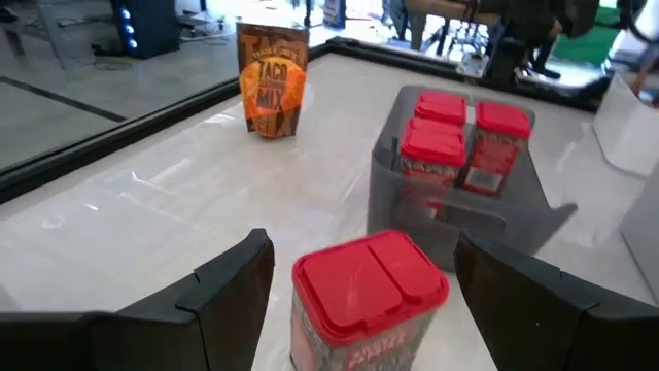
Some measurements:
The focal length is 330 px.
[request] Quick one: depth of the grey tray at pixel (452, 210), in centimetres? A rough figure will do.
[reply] 24 cm
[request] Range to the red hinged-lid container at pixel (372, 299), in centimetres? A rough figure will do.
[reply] 14 cm
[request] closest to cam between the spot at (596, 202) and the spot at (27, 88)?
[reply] the spot at (596, 202)
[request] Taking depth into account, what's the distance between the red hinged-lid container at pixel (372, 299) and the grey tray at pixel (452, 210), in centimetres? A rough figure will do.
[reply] 12 cm
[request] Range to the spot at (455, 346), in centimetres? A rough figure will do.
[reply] 22 cm
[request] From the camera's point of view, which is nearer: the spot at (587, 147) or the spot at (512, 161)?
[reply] the spot at (512, 161)
